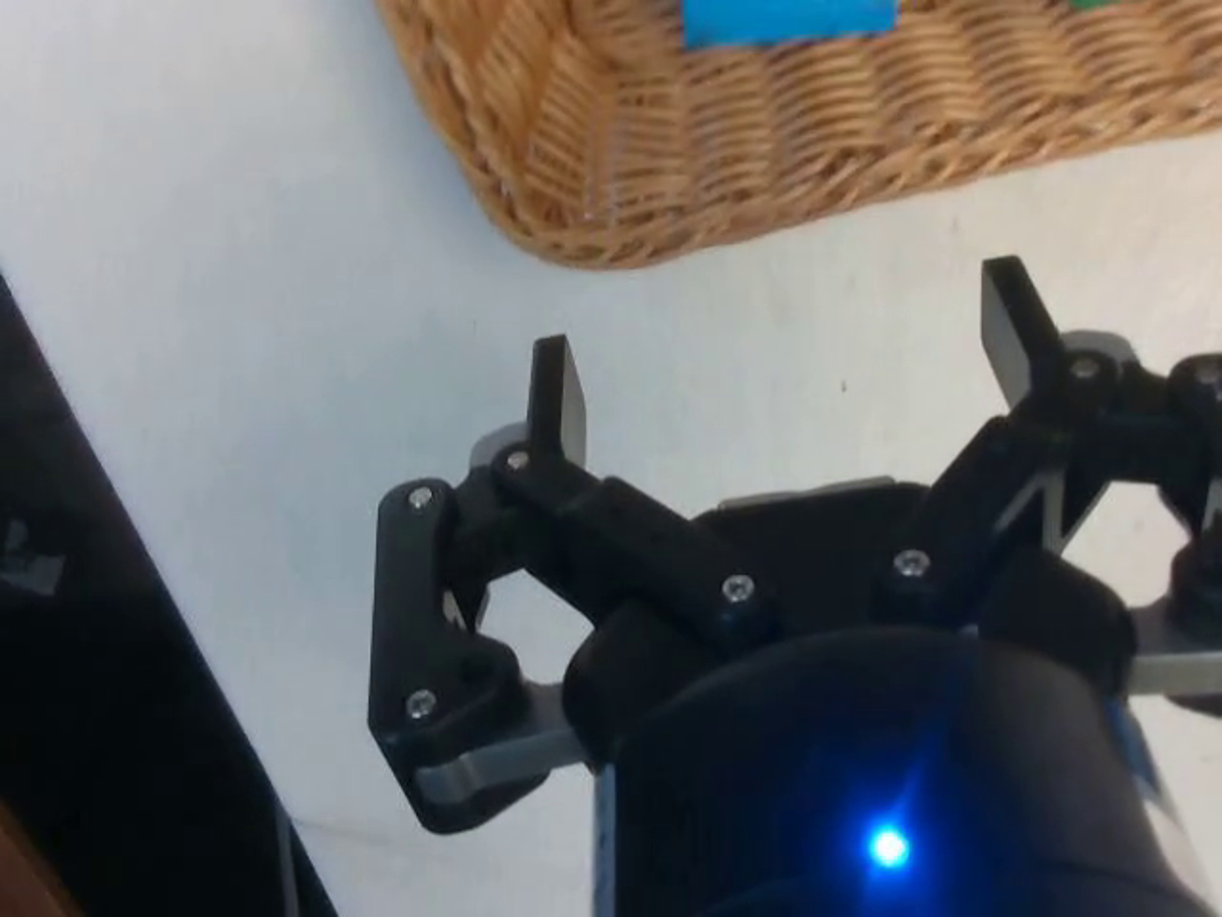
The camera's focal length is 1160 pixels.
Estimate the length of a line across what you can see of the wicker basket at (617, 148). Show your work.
Actual size ≈ 18.7 cm
Opposite edges: (442, 133), (1177, 133)
Apparent size = 1177 - 442 = 735 px
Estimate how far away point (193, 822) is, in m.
1.464
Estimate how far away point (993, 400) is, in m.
0.421
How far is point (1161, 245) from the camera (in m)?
0.381
